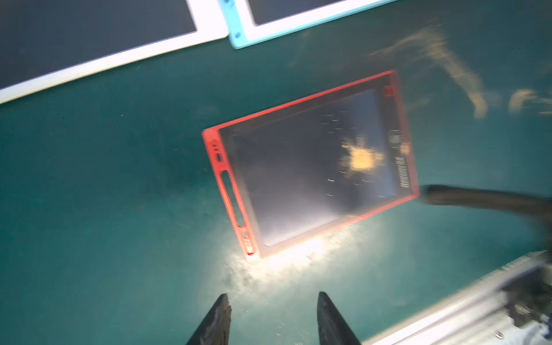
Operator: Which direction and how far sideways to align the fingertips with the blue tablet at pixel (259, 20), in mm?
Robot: left by 13
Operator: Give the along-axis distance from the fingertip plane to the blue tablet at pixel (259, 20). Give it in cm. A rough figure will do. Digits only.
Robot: 18
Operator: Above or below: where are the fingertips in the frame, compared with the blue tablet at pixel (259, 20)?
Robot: below
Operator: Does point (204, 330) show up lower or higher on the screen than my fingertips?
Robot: lower
